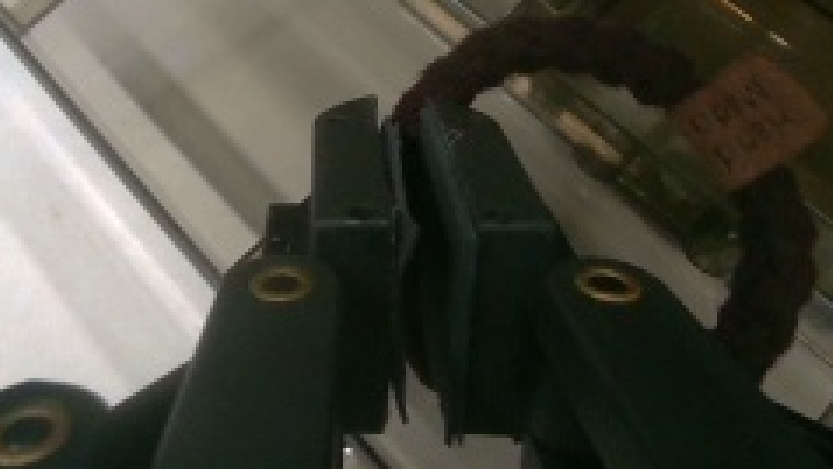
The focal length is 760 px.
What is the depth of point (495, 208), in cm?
7.5
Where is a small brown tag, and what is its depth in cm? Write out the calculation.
Location: (750, 120)
Edges: (718, 78), (782, 161)
Span in pixels = sqrt((782 - 718)^2 + (161 - 78)^2) = 105 px
Physical span ≈ 1.2 cm
Depth = focal length * physical span / span in pixels = 760 * 1.2 / 105 = 8.7 cm
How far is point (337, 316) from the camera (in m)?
0.067
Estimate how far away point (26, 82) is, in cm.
18.3
